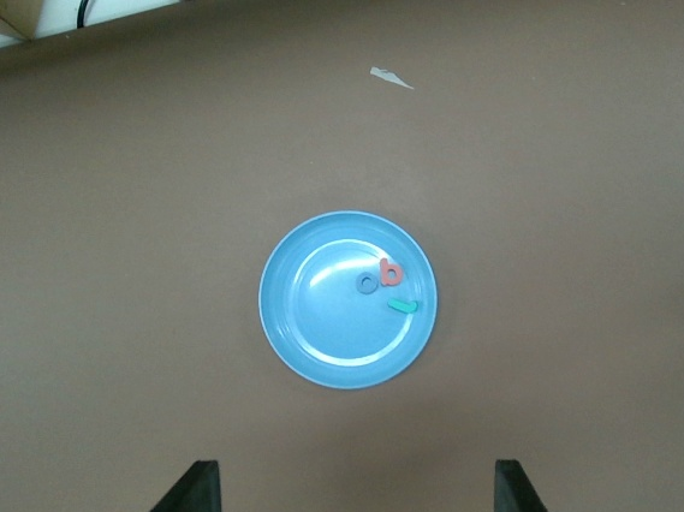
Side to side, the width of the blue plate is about 7.8in.
